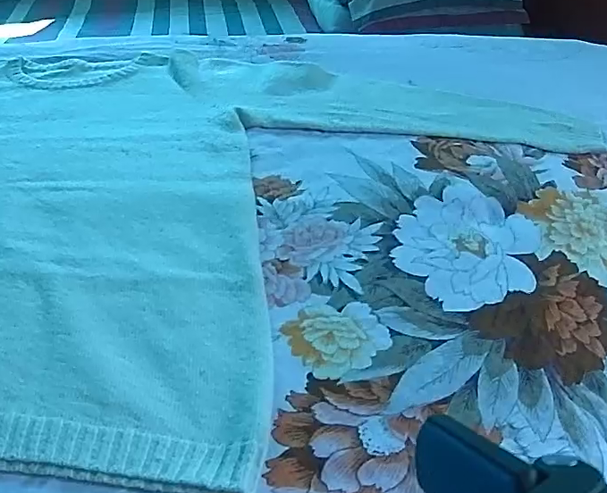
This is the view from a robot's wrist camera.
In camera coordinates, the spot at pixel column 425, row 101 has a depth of 71 centimeters.
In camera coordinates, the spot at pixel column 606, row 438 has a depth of 36 centimeters.
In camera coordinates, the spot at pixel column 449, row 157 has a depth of 61 centimeters.
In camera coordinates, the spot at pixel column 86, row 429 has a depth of 33 centimeters.
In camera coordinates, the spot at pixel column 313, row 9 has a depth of 186 centimeters.
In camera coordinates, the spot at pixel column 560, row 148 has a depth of 65 centimeters.
